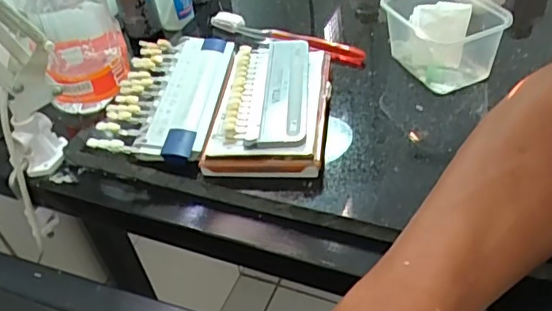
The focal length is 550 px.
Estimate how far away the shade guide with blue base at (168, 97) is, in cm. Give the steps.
Endpoints: (187, 37), (148, 161)
Physical span ≈ 12.1 cm
Span in pixels = √((187 − 148)² + (161 − 37)²) = 130 px
Depth = focal length × physical span / span in pixels = 550 × 12.1 / 130 = 51.2 cm
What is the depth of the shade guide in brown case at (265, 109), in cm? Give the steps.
Endpoints: (272, 41), (272, 177)
Physical span ≈ 11.9 cm
Span in pixels = 177 − 41 = 136 px
Depth = focal length × physical span / span in pixels = 550 × 11.9 / 136 = 48.1 cm
